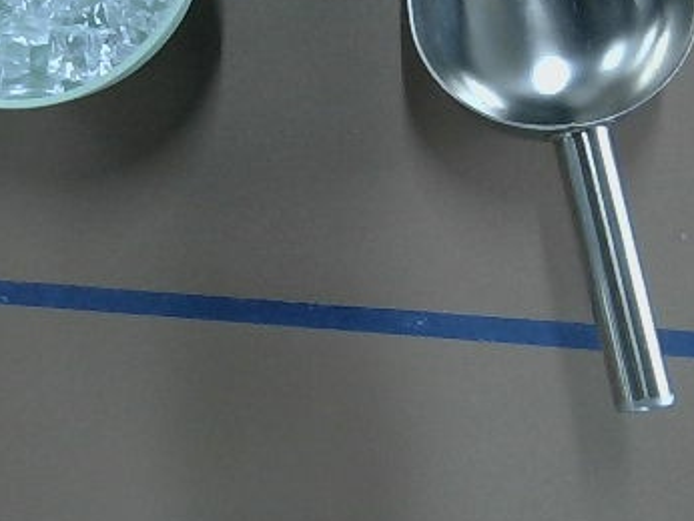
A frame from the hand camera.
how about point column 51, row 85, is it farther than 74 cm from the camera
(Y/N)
N
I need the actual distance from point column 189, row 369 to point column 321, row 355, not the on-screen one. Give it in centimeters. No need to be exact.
About 5 cm.
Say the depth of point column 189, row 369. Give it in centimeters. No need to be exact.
The camera is 37 cm from point column 189, row 369.
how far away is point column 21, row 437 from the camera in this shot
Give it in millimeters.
The camera is 380 mm from point column 21, row 437.
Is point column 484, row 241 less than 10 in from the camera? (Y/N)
N
